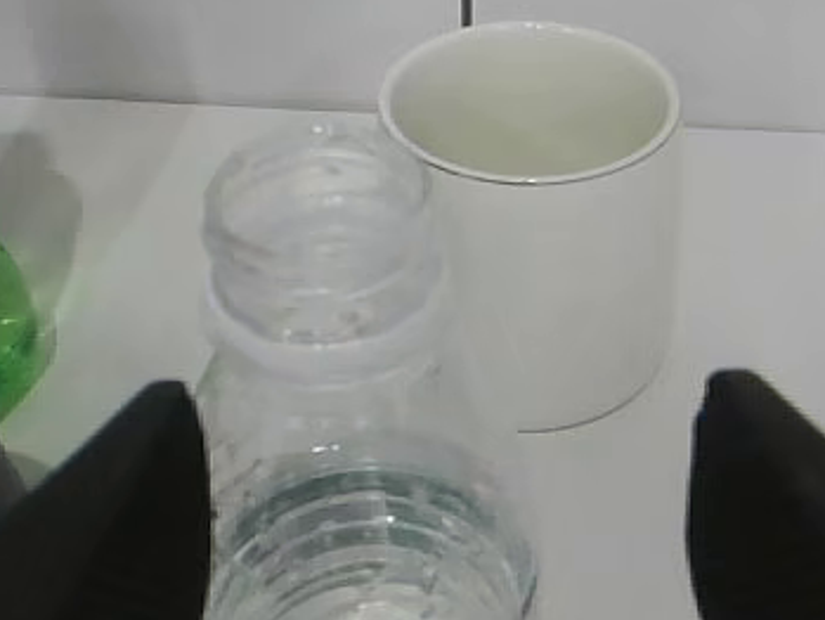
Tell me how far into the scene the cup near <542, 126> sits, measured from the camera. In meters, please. Approximately 0.352m
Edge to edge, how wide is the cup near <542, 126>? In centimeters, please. Approximately 6.4cm
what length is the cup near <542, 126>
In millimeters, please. Approximately 112mm
